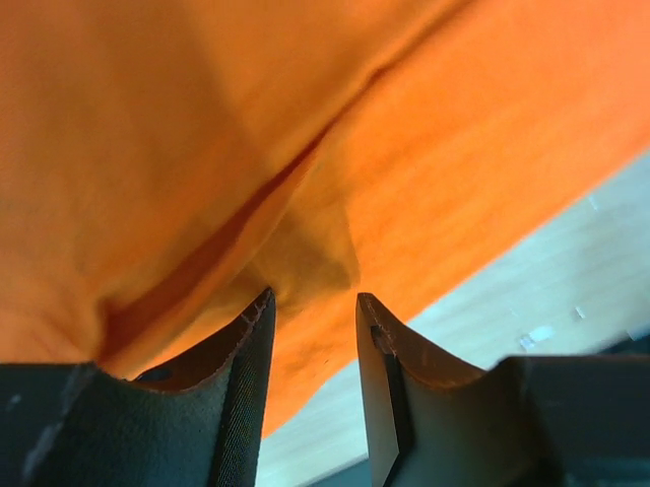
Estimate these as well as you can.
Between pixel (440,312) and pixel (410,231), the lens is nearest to pixel (410,231).
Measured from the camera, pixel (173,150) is 10.8 centimetres away.
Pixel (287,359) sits 18.5 centimetres from the camera.
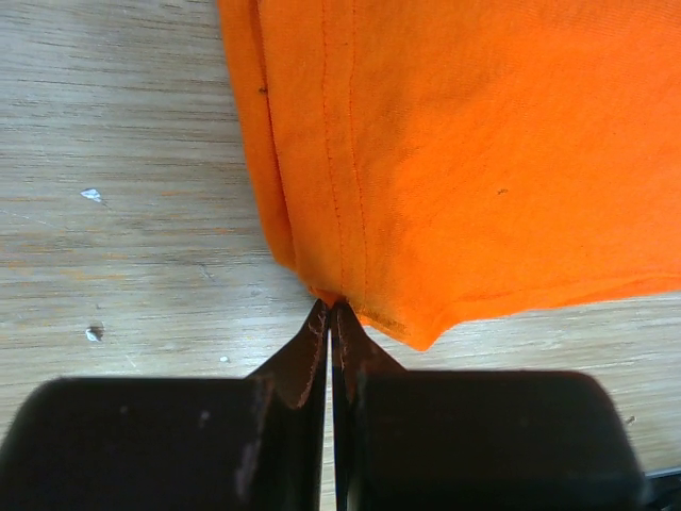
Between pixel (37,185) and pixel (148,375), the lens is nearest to pixel (37,185).
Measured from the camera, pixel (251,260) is 13.3 centimetres away.
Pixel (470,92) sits 11.1 centimetres from the camera.
